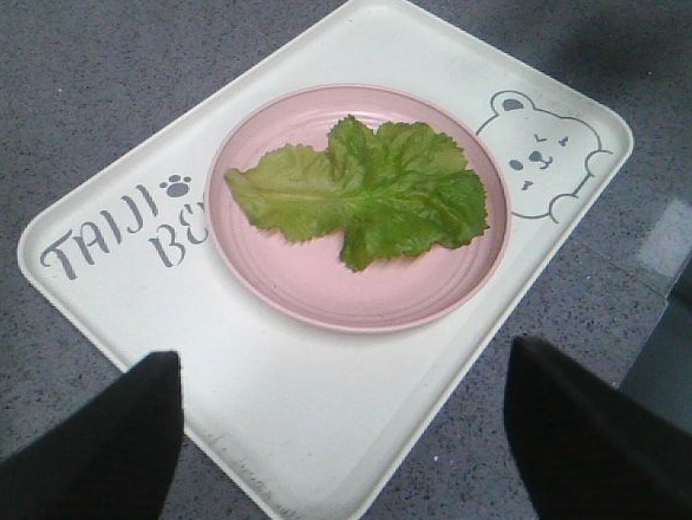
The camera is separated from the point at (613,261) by 39.8 cm.
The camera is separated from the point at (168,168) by 41.3 cm.
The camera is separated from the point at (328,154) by 39.8 cm.
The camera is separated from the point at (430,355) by 35.2 cm.
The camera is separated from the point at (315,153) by 39.6 cm.
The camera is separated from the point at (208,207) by 38.0 cm.
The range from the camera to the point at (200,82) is 46.5 cm.
